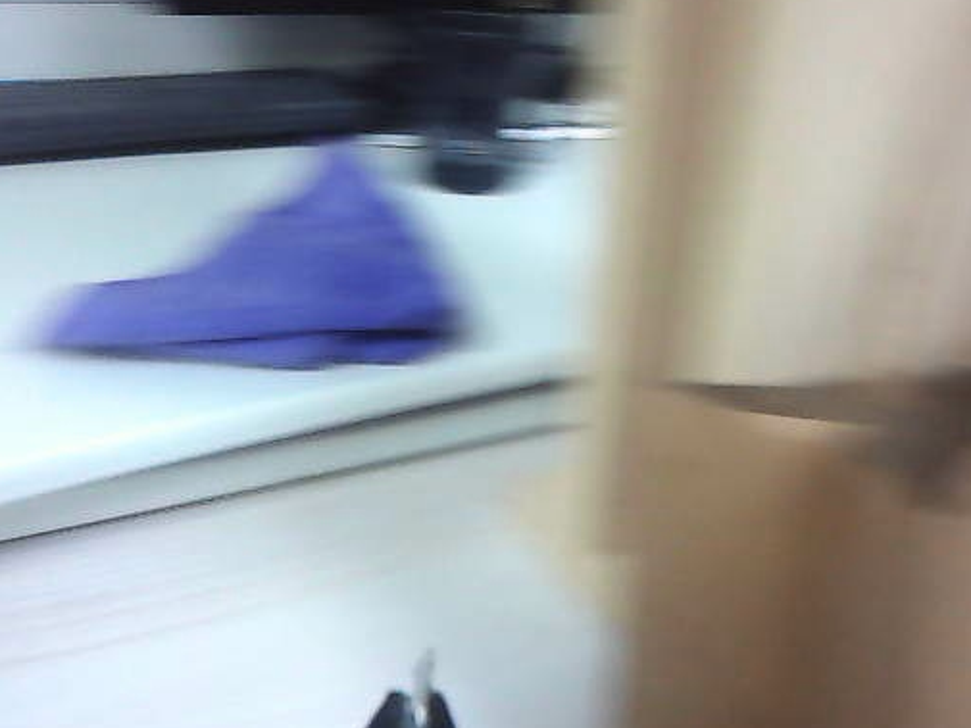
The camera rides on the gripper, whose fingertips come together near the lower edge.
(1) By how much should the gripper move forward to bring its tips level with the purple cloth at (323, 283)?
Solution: roughly 27.0 cm
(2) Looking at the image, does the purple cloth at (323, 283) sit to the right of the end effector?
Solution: no
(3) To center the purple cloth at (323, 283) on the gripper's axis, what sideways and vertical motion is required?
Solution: left: 6.8 cm, down: 6.3 cm
